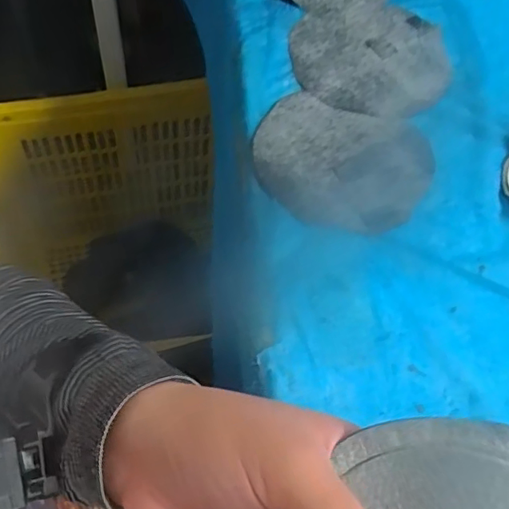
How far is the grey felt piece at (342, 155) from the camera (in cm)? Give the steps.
Opposite edges: (252, 140), (427, 190)
Physical size ≈ 15.5 cm
Size in pixels = √((427 - 252)² + (190 - 140)²) = 182 px
Focal length ≈ 550 px
Distance = focal length × physical size / size in pixels = 550 × 15.5 / 182 = 46.8 cm
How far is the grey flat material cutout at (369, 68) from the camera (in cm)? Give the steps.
Opposite edges: (290, 61), (449, 61)
Physical size ≈ 15.1 cm
Size in pixels = 449 - 290 = 159 px
Distance = focal length × physical size / size in pixels = 550 × 15.1 / 159 = 52.2 cm
